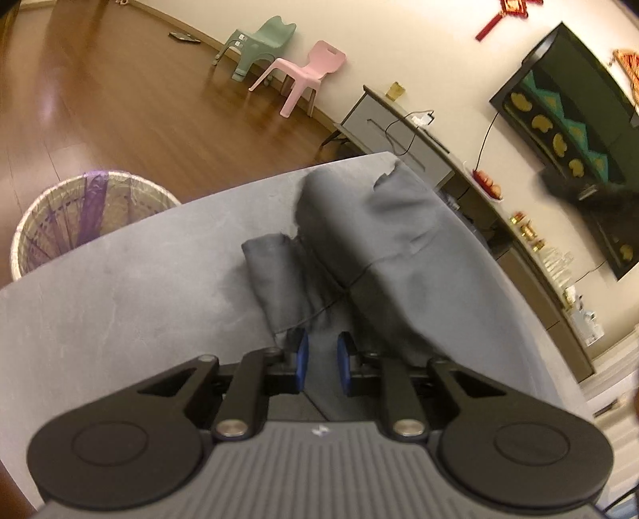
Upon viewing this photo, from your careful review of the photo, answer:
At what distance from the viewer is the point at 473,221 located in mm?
1590

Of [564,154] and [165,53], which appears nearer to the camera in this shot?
[564,154]

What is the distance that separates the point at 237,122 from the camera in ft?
4.198

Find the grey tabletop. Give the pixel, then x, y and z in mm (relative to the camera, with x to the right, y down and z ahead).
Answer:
(120,304), at (-96, 15, 117)

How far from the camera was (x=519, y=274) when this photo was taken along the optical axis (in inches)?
52.52

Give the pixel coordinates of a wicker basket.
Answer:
[76, 224]

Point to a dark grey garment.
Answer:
[383, 248]

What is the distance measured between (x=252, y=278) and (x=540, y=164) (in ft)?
6.021

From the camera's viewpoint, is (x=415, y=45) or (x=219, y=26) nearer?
(x=415, y=45)

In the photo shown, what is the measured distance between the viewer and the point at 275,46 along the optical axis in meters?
1.546

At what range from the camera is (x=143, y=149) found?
85.1 centimetres

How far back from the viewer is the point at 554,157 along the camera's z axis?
3.866 feet

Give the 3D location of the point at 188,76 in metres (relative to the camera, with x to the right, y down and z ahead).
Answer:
(-0.789, -1.143, 1.340)

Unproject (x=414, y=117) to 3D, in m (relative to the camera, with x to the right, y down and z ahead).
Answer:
(0.491, -0.824, 1.384)

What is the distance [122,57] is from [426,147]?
1880 mm

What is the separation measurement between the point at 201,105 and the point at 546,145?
1.825 metres

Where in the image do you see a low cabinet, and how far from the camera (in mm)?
(399, 132), 1353 mm

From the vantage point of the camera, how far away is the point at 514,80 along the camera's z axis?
3.597 ft

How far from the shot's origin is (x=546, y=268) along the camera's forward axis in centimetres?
142.7

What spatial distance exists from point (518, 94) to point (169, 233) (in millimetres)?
1764

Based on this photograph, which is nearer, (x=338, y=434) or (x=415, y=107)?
(x=338, y=434)
